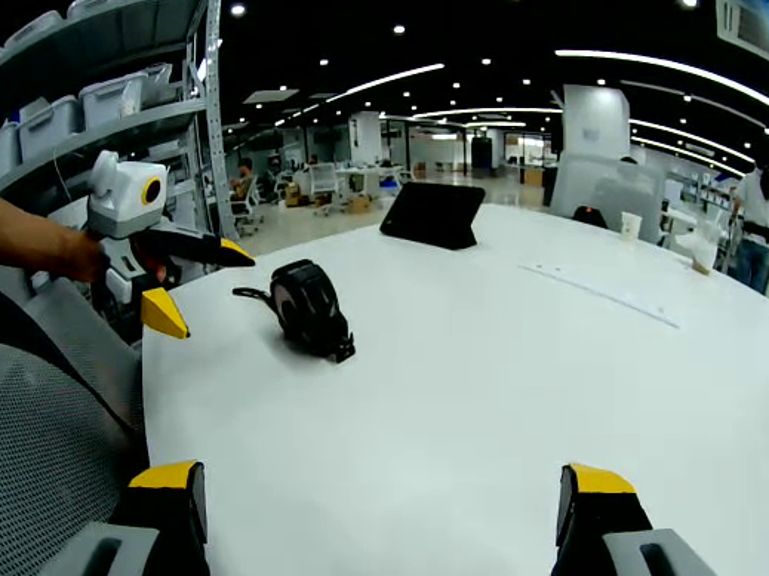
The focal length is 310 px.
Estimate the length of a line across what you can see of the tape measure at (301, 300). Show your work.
Physical size ≈ 11.2 cm
Opposite edges: (271, 275), (353, 344)
Apparent size = √((353 - 271)² + (344 - 275)²) = 107 px
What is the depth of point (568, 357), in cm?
28.1
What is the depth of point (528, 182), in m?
4.71
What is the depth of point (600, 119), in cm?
310.8
